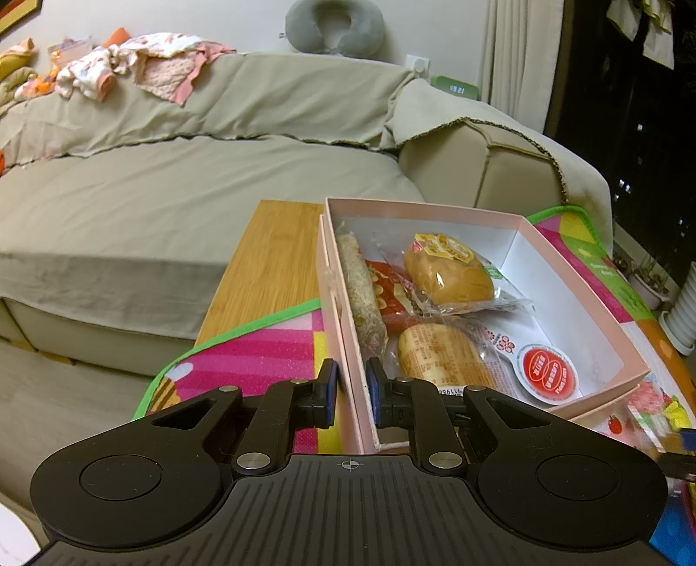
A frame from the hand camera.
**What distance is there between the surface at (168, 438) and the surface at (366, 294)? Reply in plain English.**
Somewhere around 14.3 centimetres.

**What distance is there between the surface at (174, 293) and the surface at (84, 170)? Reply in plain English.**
Somewhere around 57.9 centimetres.

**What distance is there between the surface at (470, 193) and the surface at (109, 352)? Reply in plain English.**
Somewhere around 76.5 centimetres.

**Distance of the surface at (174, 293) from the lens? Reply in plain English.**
It's 46.2 centimetres away.

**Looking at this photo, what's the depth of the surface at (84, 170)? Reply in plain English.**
It's 62.2 centimetres away.

